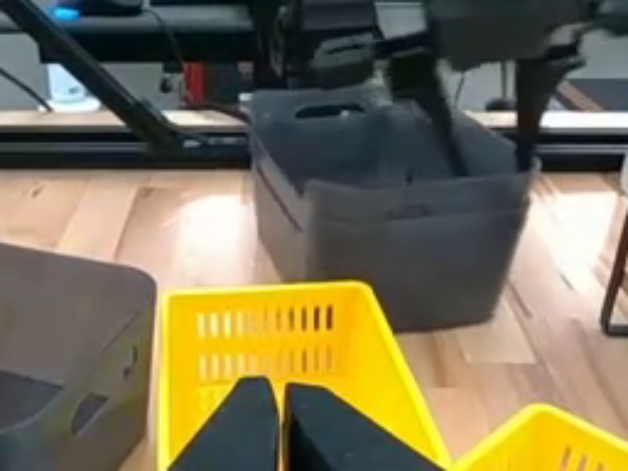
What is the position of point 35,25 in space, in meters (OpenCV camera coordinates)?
(-0.245, -0.184, 0.681)

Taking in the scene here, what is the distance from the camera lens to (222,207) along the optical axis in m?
0.67

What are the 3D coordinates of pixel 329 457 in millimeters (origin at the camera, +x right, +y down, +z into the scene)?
(1, 23, 81)

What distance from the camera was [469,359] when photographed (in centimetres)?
48.5

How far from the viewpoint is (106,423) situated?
0.36m

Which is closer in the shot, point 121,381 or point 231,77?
point 121,381

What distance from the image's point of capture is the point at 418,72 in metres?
0.46

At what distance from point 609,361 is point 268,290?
215mm

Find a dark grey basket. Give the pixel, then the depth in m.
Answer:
(386, 214), 0.454 m

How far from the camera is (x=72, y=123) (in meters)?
0.80

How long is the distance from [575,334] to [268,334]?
207mm

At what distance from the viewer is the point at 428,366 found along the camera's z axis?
0.48 metres

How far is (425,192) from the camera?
17.84 inches

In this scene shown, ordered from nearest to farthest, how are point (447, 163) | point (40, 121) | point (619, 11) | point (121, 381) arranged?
1. point (121, 381)
2. point (619, 11)
3. point (447, 163)
4. point (40, 121)

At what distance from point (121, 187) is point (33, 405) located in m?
0.31

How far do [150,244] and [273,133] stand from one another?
13.2cm

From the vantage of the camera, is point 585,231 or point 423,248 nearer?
point 423,248

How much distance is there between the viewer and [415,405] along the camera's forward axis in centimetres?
34.0
